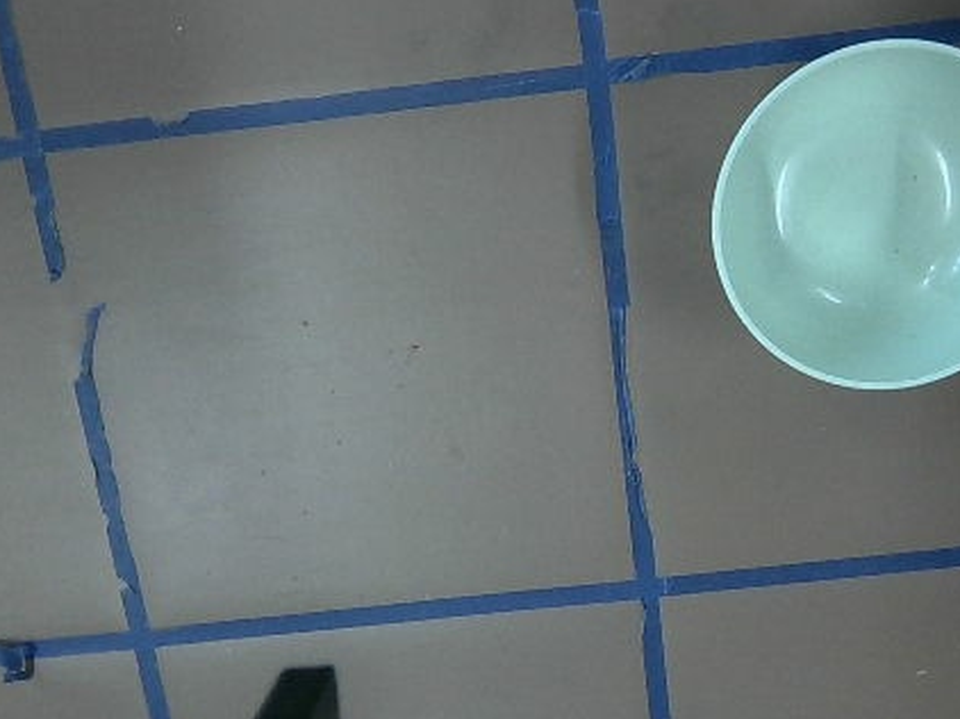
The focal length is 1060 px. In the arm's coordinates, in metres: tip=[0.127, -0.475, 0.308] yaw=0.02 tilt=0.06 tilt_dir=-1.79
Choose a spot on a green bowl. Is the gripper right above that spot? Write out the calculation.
Green bowl: pixel (892, 187)
Where the gripper would land: (613, 314)
Offset right in the image ≈ 0.119 m
Offset up in the image ≈ 0.055 m
Image right, in the arm's axes = (cos(yaw), sin(yaw)) = (cos(0.02), sin(0.02)) = (1.000, 0.020)
Image up, in the arm's axes = (-sin(yaw), cos(yaw)) = (-0.020, 1.000)
Move = offset right × image right + offset up × image up = 0.119 × (1.000, 0.020) + 0.055 × (-0.020, 1.000) = (0.118, 0.057) m
Target = tip + move = (0.127, -0.475) + (0.118, 0.057) = (0.245, -0.418) m
Distance to move = √(0.118² + 0.057²) = 0.131 m
Lined up (within 0.02 m)? 0.131 ≥ 0.02, so no
